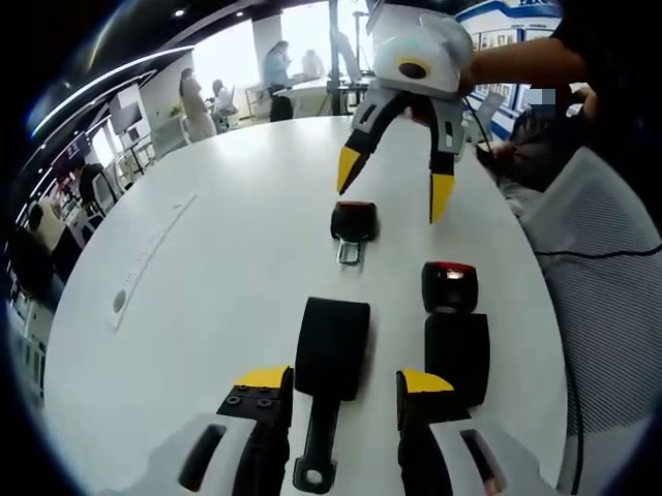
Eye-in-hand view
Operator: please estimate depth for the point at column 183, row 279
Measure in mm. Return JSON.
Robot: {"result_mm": 220}
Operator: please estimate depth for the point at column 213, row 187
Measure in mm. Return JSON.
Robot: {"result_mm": 342}
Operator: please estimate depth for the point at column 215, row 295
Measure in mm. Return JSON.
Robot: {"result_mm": 206}
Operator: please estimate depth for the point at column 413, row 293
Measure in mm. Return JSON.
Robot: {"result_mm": 198}
